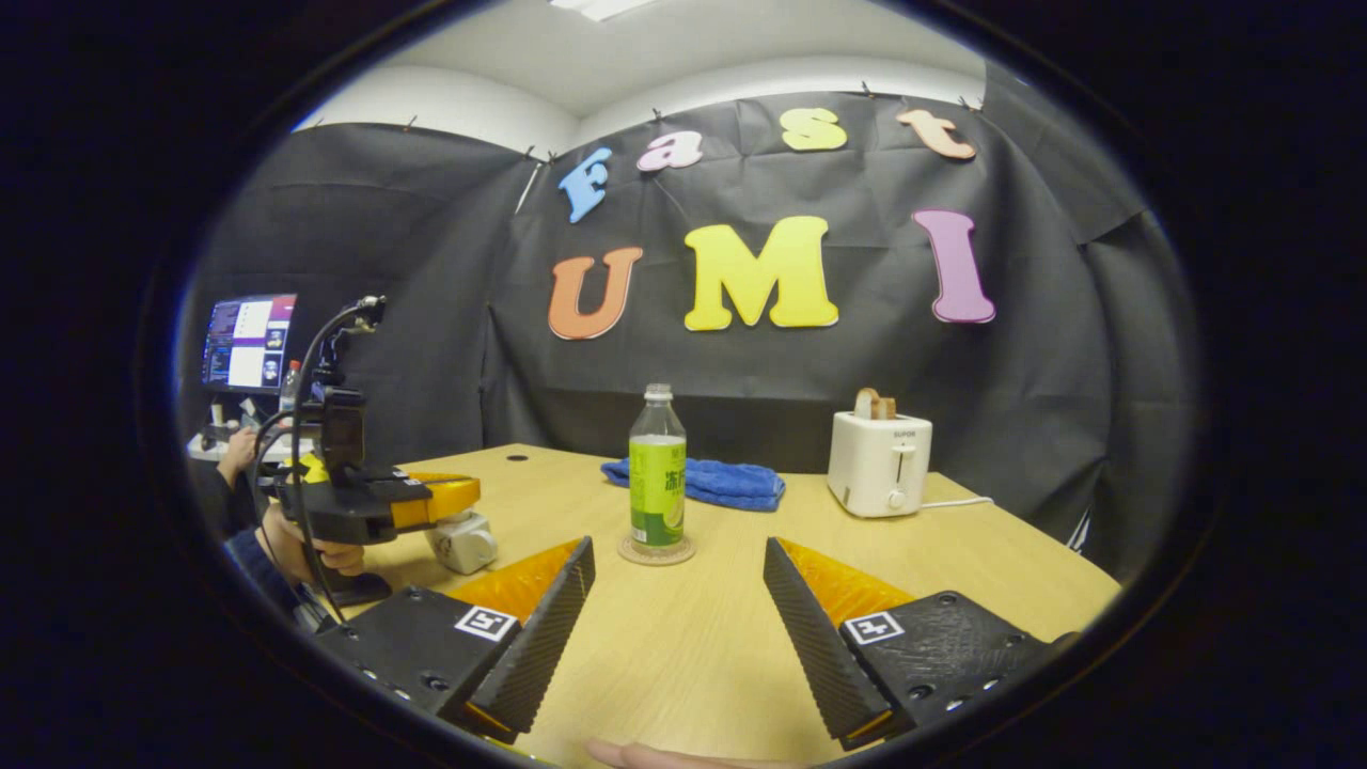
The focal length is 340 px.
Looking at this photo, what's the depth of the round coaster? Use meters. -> 0.340
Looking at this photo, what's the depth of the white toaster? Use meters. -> 0.412
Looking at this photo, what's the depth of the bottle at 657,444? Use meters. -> 0.336
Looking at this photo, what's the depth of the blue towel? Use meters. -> 0.536
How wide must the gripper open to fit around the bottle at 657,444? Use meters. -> 0.057
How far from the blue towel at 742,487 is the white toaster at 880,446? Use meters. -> 0.233
